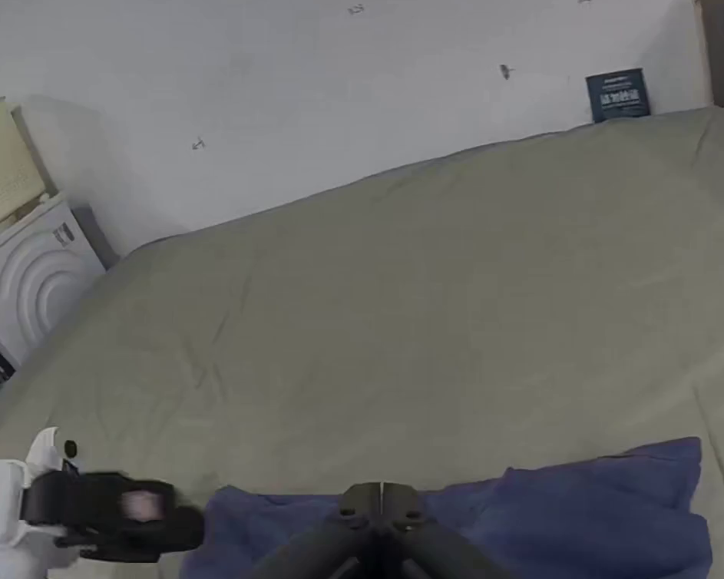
How far is the surface at (x=333, y=343) from me, looking through this camera?
About 571 millimetres.
distance from the surface at (x=449, y=299) to the surface at (x=333, y=343)?
About 163 millimetres.
Along the viewing direction, how far away is the surface at (x=298, y=498)?
About 370 millimetres.
